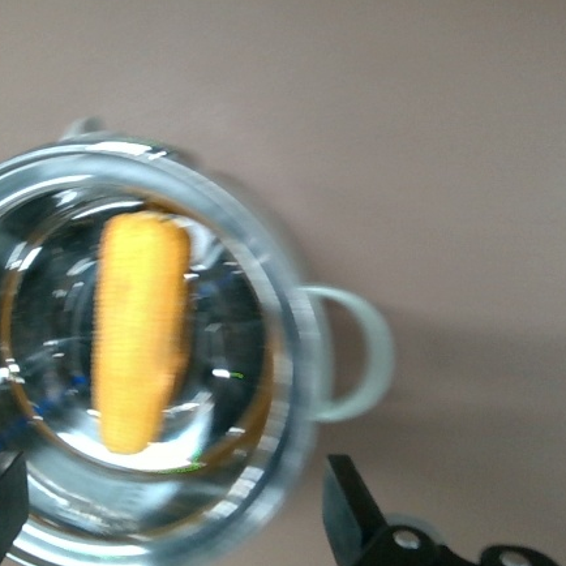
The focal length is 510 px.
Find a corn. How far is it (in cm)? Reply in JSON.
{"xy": [145, 248], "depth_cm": 29.0}
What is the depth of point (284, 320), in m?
0.258
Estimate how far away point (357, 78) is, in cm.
35.4
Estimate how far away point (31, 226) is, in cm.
32.0
